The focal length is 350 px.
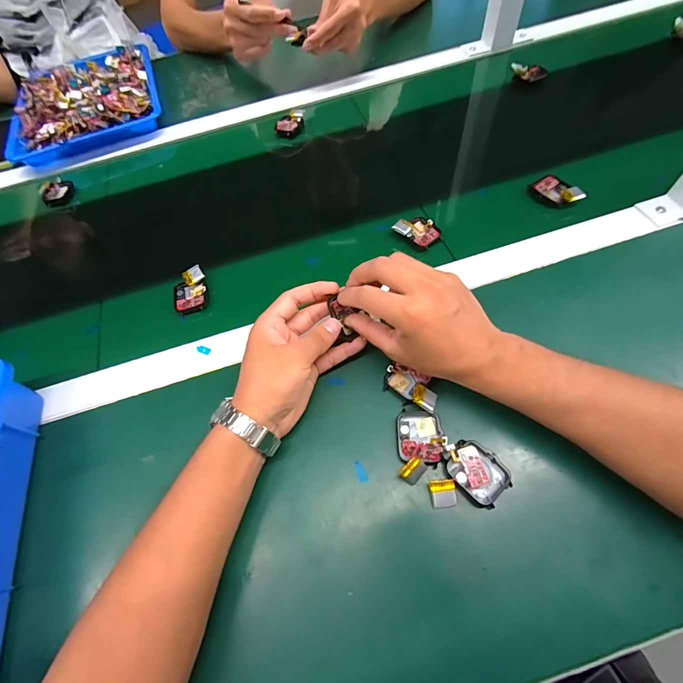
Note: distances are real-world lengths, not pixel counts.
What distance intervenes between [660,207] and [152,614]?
0.598 metres

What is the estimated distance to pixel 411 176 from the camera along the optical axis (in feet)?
8.042

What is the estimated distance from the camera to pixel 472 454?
0.287m

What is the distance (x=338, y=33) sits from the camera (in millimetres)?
536

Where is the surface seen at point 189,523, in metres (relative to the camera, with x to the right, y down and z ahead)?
(-0.103, 0.123, 0.237)

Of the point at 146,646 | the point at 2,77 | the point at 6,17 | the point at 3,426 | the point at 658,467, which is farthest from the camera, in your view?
the point at 6,17

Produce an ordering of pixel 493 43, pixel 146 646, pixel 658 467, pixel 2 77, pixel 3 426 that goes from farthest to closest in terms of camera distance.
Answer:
pixel 2 77, pixel 493 43, pixel 3 426, pixel 658 467, pixel 146 646

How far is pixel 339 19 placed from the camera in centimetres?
52.4

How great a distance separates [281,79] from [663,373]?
3.004 ft

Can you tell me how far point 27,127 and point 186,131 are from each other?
251 millimetres

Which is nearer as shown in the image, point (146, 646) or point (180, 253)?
point (146, 646)

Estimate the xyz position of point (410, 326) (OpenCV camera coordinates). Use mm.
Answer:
(51, -11, 256)

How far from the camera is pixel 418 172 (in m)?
2.430

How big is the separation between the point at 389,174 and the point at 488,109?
197.8cm

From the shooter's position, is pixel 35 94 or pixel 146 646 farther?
pixel 35 94

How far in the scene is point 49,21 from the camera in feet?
3.238

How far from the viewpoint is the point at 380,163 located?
2.478 meters

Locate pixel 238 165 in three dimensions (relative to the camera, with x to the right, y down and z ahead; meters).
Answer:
(-0.300, -0.513, 1.024)

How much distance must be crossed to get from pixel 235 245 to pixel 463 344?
42.99 inches

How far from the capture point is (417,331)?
10.11 inches

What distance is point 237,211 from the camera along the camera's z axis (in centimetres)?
111.9

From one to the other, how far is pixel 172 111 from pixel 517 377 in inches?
27.01
